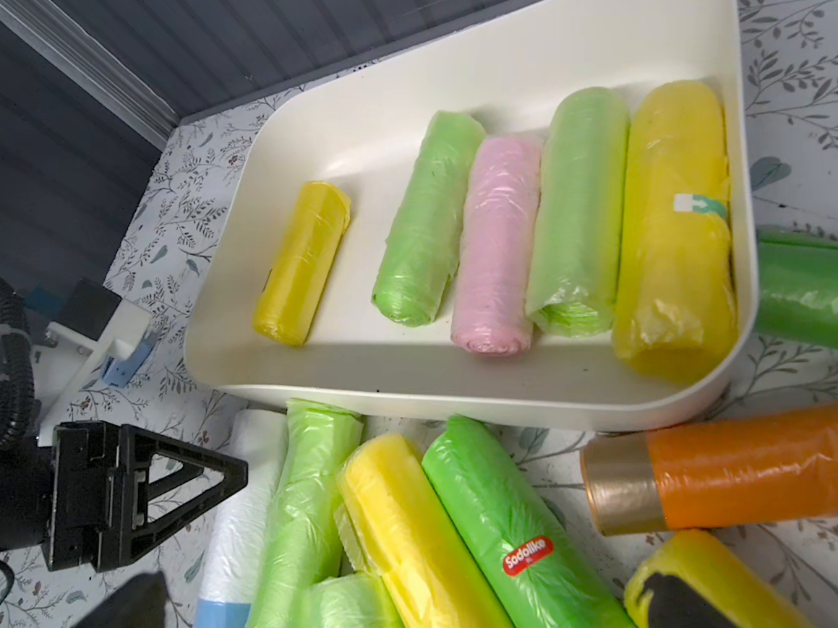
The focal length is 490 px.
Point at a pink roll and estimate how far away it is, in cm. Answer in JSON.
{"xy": [492, 327], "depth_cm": 28.2}
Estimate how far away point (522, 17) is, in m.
0.321
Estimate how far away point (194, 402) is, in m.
0.462
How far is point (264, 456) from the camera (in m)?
0.343
